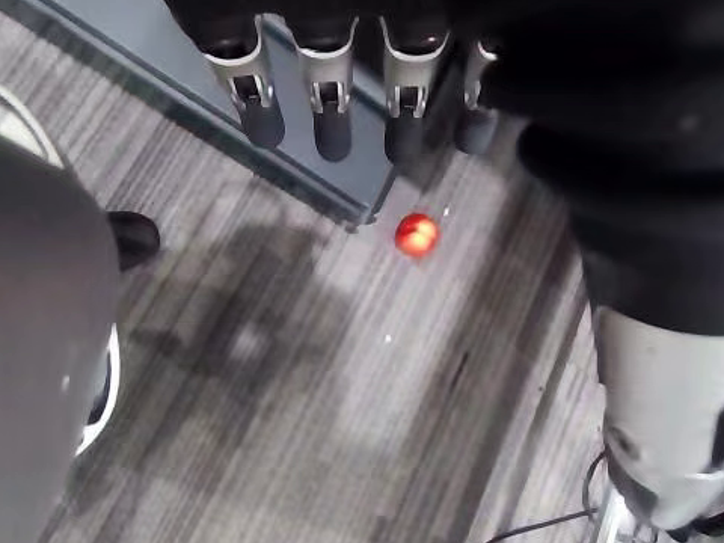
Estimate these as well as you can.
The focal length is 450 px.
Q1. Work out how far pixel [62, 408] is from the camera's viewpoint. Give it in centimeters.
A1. 12.3 cm

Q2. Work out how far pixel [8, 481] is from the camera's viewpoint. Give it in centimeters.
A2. 11.0 cm

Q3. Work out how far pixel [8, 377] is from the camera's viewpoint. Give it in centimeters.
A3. 10.6 cm

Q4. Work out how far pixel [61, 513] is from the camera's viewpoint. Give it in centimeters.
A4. 41.8 cm

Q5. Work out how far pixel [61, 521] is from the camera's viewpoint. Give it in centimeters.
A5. 41.8 cm

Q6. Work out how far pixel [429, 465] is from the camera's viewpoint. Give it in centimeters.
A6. 51.3 cm

